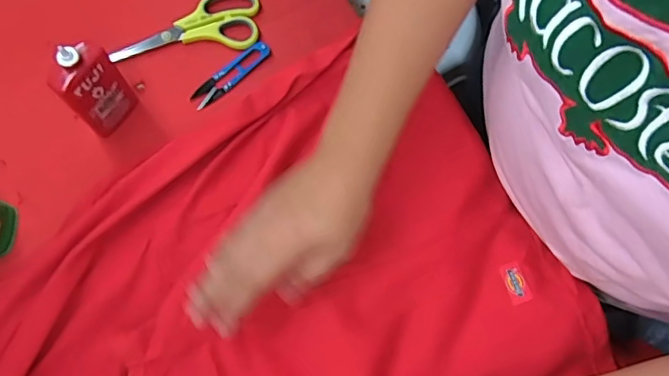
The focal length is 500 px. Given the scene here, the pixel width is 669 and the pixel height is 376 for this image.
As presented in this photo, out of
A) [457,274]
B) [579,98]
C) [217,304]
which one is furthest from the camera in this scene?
[457,274]

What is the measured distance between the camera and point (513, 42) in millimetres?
289

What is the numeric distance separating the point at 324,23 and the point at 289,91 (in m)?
0.124

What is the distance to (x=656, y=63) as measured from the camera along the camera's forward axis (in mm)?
218

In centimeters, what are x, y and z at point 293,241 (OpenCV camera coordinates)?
(-3.2, 4.4, 39.8)

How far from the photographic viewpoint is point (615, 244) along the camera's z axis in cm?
33.2

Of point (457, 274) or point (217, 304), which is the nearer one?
point (217, 304)

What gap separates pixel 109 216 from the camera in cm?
46.4

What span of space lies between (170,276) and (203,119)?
18.0cm

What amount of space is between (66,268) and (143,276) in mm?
64

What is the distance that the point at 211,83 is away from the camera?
573 mm

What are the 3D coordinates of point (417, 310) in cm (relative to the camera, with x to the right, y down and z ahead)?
(8.0, 11.7, 46.0)

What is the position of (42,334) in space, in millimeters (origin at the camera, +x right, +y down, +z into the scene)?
(-257, 131, 442)

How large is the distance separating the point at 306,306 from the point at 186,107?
10.38 inches

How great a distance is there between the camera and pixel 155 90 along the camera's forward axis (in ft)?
1.884

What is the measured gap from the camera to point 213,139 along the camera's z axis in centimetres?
50.4

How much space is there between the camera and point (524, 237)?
0.487 meters

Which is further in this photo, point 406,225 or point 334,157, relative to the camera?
point 406,225

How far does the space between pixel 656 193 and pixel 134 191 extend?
0.416 metres

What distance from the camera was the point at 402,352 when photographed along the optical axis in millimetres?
453

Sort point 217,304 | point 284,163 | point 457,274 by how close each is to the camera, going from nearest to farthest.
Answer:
1. point 217,304
2. point 457,274
3. point 284,163

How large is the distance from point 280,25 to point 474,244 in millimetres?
334
